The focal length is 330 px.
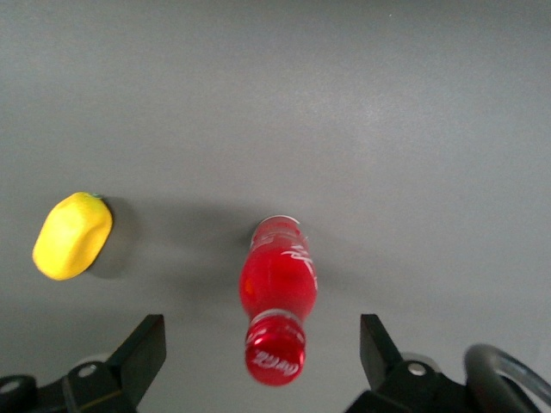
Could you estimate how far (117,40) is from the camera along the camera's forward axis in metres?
0.28

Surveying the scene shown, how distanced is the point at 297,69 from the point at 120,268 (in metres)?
0.25

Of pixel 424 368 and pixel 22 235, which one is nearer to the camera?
pixel 424 368

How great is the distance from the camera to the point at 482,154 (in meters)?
0.31

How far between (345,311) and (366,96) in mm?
208

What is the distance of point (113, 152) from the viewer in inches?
11.88

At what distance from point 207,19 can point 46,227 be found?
0.729 ft

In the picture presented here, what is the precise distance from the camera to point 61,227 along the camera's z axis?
269mm

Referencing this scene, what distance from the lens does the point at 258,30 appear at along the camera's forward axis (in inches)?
11.23

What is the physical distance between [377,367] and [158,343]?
8.6 centimetres

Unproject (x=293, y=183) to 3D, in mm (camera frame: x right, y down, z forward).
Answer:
(13, -22, 309)

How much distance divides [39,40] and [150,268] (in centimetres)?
22.3

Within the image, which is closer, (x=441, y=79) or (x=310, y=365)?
(x=441, y=79)

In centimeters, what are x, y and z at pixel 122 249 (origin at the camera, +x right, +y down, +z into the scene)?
(-15.1, 4.1, 31.8)

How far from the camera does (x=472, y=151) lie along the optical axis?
1.002 ft

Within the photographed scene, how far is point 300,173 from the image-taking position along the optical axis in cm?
30.7

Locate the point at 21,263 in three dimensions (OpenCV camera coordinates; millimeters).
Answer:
(-252, 55, 320)

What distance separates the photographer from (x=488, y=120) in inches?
11.84

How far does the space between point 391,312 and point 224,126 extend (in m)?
0.24

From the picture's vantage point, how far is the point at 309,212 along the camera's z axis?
1.029 feet

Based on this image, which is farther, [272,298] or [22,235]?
[22,235]

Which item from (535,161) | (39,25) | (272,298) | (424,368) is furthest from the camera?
(535,161)

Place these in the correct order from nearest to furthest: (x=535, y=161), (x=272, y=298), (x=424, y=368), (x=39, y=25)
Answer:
(x=424, y=368)
(x=272, y=298)
(x=39, y=25)
(x=535, y=161)
